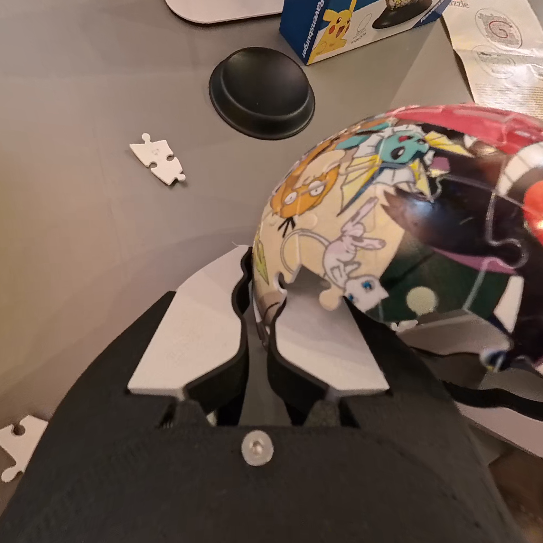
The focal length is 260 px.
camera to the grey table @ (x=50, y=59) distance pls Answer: 0.186 m
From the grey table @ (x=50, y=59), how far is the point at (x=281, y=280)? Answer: 0.257 m
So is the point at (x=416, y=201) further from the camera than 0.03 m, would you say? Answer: yes
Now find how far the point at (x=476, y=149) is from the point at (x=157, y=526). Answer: 0.100 m
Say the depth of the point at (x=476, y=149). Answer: 0.065 m
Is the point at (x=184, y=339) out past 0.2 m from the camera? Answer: no
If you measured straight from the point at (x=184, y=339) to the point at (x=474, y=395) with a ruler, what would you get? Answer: 0.157 m
